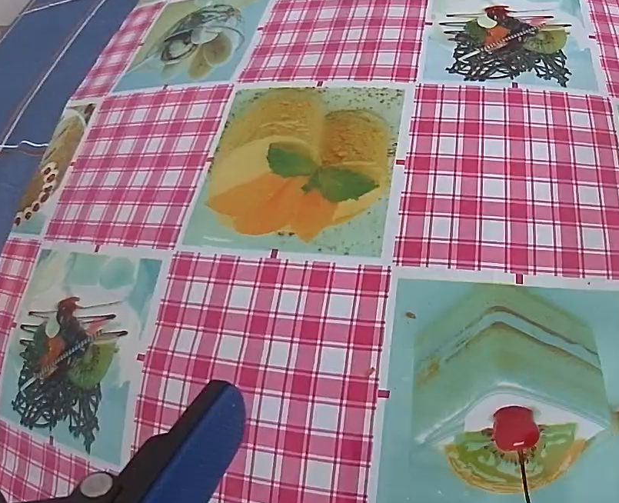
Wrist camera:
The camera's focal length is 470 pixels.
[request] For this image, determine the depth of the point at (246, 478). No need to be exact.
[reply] approximately 0.20 m
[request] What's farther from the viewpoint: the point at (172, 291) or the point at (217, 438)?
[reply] the point at (172, 291)
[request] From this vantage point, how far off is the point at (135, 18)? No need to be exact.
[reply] approximately 0.40 m
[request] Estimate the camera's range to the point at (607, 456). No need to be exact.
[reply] approximately 0.16 m
